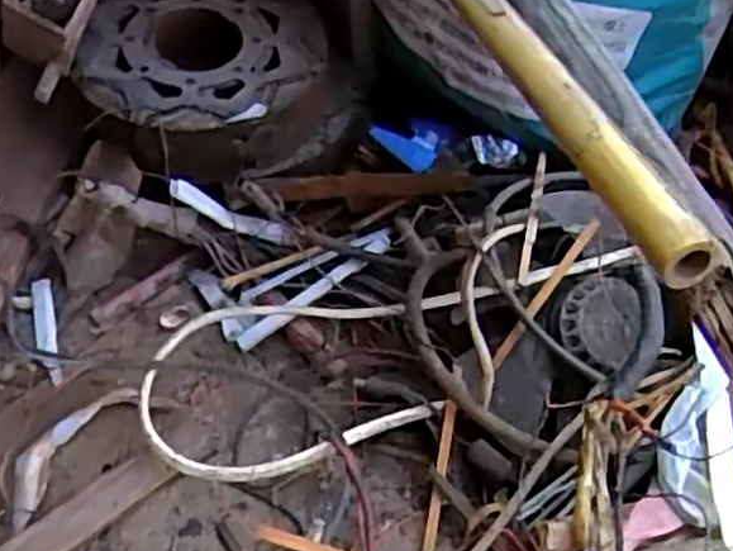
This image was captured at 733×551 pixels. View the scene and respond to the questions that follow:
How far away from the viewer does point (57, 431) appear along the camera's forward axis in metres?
0.512

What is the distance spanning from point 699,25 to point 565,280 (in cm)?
22.0

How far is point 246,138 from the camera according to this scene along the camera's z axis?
20.98 inches

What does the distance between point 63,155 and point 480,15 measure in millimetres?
321

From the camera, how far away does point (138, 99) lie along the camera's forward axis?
1.741ft

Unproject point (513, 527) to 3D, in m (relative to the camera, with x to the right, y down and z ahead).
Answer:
(0.082, 0.140, 0.474)

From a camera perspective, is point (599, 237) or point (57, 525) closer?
point (57, 525)

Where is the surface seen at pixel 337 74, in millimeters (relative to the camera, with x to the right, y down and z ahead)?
(-22, -154, 646)

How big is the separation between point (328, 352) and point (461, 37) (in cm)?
22.7

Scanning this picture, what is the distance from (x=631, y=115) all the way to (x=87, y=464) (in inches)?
14.32

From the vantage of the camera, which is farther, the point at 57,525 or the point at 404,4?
the point at 404,4

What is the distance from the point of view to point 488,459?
1.670 ft

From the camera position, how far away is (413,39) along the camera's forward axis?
0.591m

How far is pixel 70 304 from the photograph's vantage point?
0.572 metres

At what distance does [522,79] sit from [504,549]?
0.271 m

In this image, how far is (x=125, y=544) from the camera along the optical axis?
48.9cm

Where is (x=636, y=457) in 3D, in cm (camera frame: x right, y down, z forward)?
(15.8, 10.7, 49.4)

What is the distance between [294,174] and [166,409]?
0.579 ft

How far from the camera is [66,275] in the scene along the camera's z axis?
575 mm

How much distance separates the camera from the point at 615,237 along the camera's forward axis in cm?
56.0
